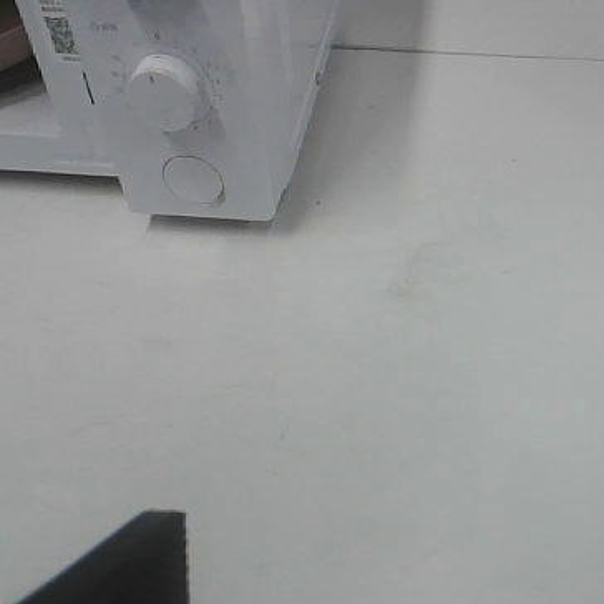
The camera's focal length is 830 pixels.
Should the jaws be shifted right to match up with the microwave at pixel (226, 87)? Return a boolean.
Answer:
False
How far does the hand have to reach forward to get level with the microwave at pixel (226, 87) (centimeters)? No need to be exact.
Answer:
About 38 cm
